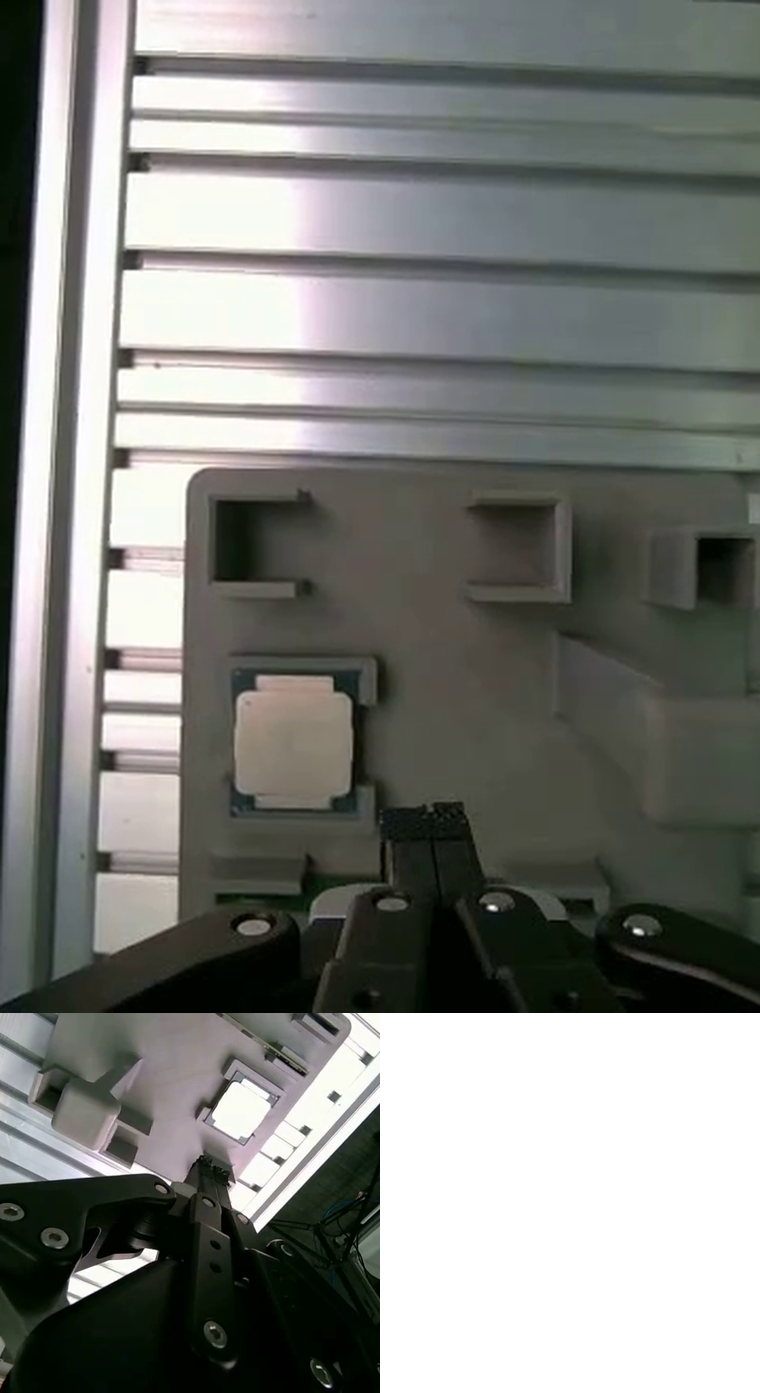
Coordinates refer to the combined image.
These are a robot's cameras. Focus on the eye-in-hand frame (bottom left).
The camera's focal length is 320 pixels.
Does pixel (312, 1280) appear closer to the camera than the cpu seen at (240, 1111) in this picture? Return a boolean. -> True
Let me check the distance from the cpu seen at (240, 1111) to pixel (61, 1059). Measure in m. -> I'd say 0.168 metres.
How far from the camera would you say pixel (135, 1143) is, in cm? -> Around 31.8 centimetres.
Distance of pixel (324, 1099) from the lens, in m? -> Pixel (324, 1099) sits about 0.303 metres away.
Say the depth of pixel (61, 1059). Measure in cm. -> That's 27.6 centimetres.
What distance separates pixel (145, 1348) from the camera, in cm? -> Looks like 6.2 centimetres.
